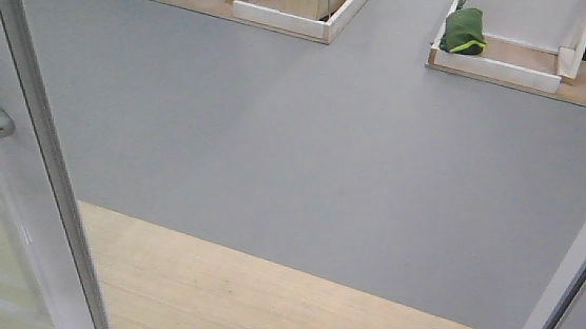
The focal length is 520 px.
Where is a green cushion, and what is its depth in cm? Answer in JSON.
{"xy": [462, 39], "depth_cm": 242.5}
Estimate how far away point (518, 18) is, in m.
2.60
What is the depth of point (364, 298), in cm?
142.2
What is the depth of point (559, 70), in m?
2.50
